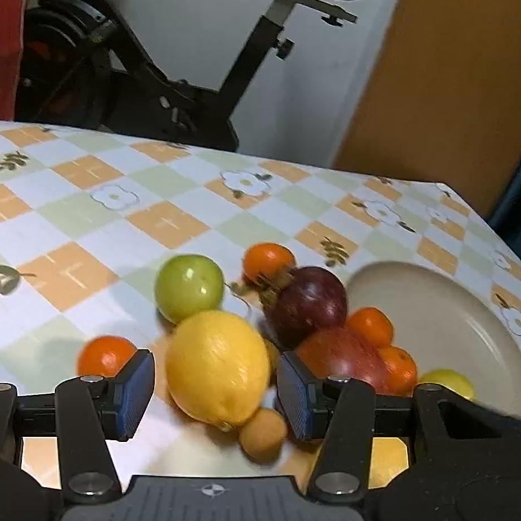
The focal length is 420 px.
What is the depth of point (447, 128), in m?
0.620
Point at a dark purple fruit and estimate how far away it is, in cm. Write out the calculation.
Pixel: (308, 304)
Opposite edges: (266, 321), (342, 284)
Apparent size = √((342 - 266)² + (321 - 284)²) = 85 px
Real size ≈ 5.6 cm
Depth = focal length × real size / apparent size = 420 × 5.6 / 85 = 27.7 cm
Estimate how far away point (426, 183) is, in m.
0.662
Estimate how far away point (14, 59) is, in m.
0.957
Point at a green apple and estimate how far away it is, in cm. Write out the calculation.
Pixel: (190, 286)
Opposite edges: (155, 299), (223, 272)
Apparent size = √((223 - 155)² + (299 - 272)²) = 73 px
Real size ≈ 4.7 cm
Depth = focal length × real size / apparent size = 420 × 4.7 / 73 = 27.0 cm
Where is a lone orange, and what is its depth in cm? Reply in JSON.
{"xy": [105, 354], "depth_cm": 20.9}
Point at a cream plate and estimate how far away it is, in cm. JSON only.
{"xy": [474, 324], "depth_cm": 34.3}
